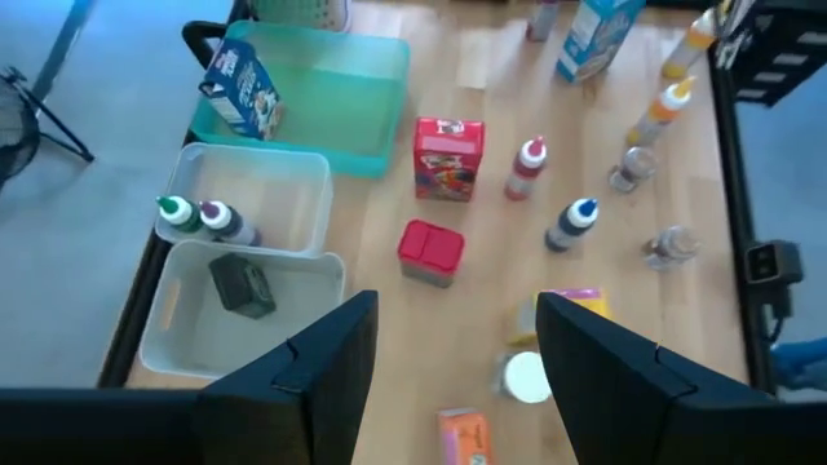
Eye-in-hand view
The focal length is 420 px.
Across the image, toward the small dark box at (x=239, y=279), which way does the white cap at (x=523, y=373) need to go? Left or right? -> left
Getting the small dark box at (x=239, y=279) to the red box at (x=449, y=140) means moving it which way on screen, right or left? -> right
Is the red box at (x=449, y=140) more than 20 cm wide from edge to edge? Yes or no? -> no
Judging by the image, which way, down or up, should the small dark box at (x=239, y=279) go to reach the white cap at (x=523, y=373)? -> down
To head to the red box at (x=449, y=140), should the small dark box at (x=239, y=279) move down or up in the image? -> up
